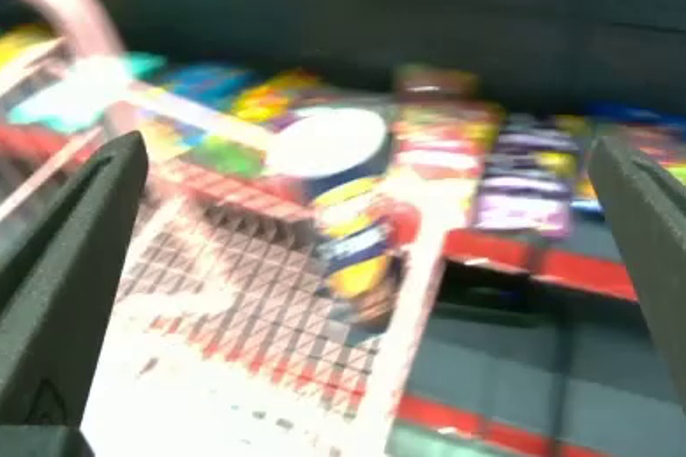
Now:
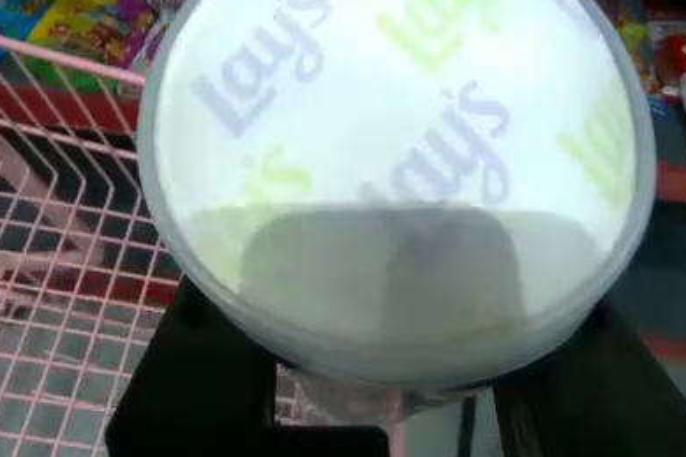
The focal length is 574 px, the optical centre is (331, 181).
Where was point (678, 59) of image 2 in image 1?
out of view
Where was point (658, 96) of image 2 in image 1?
out of view
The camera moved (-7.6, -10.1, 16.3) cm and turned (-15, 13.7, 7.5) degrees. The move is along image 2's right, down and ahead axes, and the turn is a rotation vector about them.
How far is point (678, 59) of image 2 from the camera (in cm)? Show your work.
Same point in image 1: out of view, so can't triangulate
Estimated depth ≈ 64.9 cm
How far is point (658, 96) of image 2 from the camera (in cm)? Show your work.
Same point in image 1: out of view, so can't triangulate
Estimated depth ≈ 63.2 cm
